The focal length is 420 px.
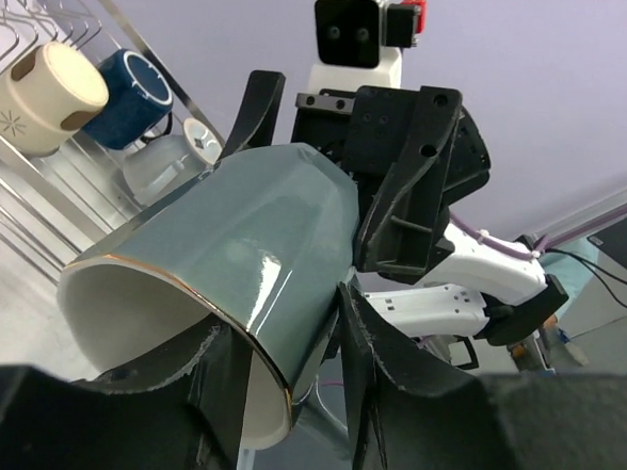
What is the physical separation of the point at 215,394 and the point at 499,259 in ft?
1.352

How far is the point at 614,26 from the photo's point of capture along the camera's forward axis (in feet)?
1.918

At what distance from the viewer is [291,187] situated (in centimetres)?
15.7

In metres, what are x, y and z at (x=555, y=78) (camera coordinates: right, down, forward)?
(0.366, -0.237, 0.626)

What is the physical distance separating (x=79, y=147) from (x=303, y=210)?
0.444 meters

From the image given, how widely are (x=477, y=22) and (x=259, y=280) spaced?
0.622 m

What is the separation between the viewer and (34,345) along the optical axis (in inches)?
13.26

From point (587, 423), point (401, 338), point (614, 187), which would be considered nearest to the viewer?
point (587, 423)

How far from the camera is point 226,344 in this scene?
0.101 m

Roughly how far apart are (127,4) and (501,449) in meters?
0.735

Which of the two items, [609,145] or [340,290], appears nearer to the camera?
[340,290]

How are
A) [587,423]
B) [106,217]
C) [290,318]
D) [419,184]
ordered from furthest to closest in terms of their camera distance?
[106,217] → [419,184] → [290,318] → [587,423]

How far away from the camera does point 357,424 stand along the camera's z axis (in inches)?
3.58

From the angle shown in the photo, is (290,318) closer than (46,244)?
Yes

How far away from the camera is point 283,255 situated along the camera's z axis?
0.132 meters

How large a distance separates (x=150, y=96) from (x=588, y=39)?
1.987ft

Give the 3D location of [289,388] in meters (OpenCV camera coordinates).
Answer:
(-0.007, 0.043, 0.115)

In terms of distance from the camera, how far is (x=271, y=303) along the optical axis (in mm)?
119

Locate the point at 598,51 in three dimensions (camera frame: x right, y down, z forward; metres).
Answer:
(0.417, -0.268, 0.603)

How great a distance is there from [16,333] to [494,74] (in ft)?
2.209

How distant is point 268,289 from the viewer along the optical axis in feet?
0.396

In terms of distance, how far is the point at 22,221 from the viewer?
383 millimetres
